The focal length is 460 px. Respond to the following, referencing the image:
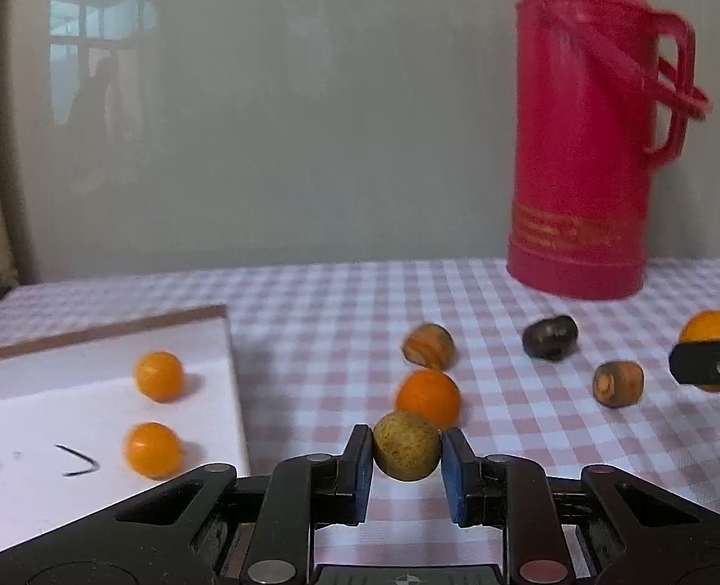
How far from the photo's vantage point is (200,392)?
301 mm

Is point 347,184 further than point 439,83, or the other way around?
point 347,184

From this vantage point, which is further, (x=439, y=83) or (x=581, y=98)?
(x=439, y=83)

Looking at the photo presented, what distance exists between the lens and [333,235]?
55.4 cm

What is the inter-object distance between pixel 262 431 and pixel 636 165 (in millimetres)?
376

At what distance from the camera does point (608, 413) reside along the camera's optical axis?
0.25 metres

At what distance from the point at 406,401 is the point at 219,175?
0.40 metres

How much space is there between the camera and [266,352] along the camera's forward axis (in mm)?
354

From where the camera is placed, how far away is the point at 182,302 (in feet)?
1.49

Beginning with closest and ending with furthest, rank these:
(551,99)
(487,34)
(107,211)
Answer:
1. (551,99)
2. (487,34)
3. (107,211)

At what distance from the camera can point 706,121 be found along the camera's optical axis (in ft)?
1.48

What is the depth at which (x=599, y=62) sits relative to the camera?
317mm

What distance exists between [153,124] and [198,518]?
55.7cm

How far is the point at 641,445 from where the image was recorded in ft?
0.72

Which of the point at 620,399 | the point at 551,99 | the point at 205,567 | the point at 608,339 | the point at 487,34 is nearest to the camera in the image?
the point at 205,567

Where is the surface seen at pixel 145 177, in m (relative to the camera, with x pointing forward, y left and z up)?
(0.539, 0.277, 0.150)

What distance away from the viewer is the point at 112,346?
1.013 feet

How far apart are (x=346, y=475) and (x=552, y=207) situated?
0.37 metres

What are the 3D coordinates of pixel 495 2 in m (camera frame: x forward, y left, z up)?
(0.434, -0.142, 0.331)

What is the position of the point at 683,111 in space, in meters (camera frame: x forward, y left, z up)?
(0.285, -0.253, 0.153)

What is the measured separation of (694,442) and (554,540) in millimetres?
230

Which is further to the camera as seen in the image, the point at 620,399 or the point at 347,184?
the point at 347,184

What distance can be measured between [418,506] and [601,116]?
0.34m
